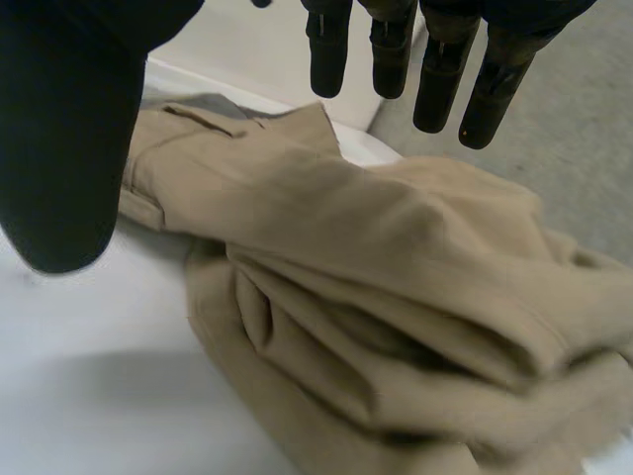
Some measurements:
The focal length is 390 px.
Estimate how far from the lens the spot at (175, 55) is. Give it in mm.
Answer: approx. 632 mm
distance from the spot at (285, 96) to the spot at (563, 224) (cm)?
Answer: approx. 53.1 cm
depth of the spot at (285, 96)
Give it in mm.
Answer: approx. 754 mm
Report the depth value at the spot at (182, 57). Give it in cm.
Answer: approx. 63.9 cm
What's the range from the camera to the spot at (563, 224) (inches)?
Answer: approx. 23.7 in
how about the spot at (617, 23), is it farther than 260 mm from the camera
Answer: yes
